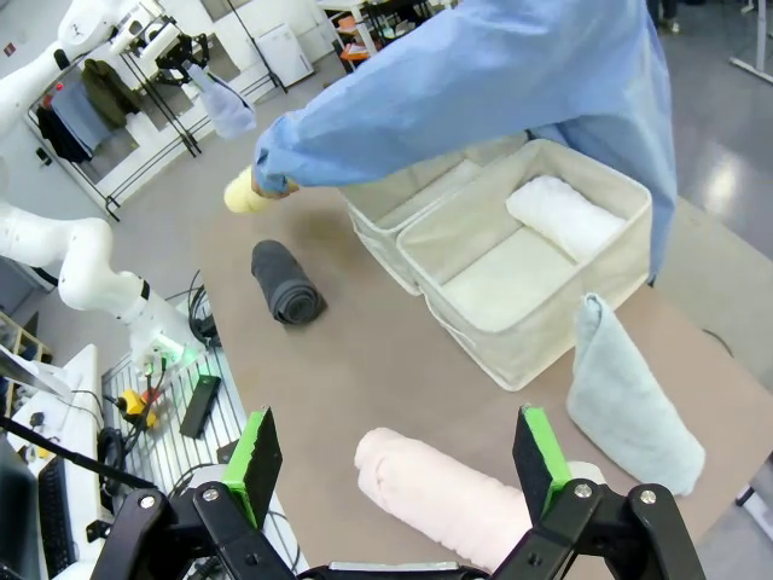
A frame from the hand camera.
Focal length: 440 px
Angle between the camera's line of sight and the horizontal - 47°
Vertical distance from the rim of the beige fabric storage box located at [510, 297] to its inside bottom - 134 mm
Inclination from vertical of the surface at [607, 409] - 12°
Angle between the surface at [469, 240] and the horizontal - 87°
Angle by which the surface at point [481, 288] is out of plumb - 89°
